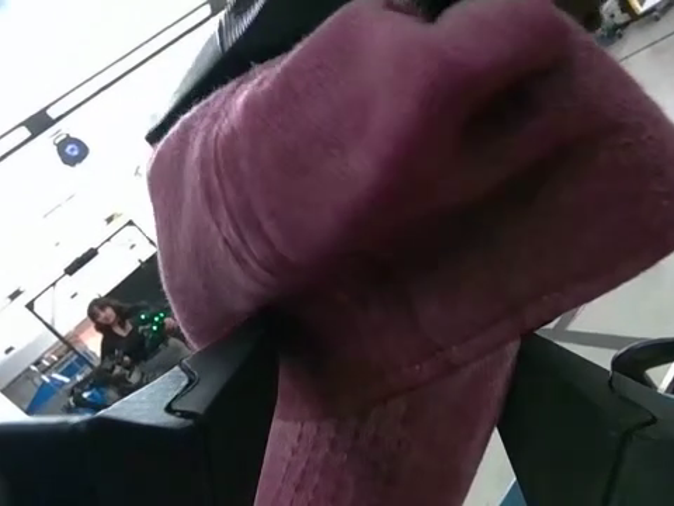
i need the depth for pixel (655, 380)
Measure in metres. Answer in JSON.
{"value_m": 0.482}
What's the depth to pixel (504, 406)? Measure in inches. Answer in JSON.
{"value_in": 3.7}
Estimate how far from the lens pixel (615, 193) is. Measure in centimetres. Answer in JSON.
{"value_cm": 7.2}
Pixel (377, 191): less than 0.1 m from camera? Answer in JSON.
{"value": true}
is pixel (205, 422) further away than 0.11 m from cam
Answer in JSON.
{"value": false}
